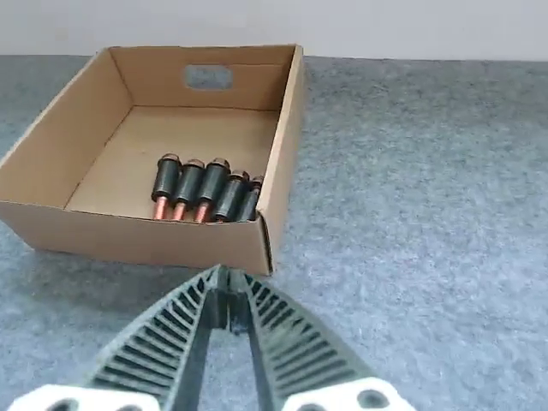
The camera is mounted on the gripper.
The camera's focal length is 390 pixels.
distance camera the spot at (31, 170)
Spell it out.

thirty centimetres

distance camera the spot at (175, 166)
Spell it out.

thirty-two centimetres

distance camera the box at (129, 241)
Spell it out.

twenty-six centimetres

distance camera the spot at (223, 92)
Spell it out.

thirty-eight centimetres

distance camera the spot at (329, 317)
Spell it out.

twenty-four centimetres

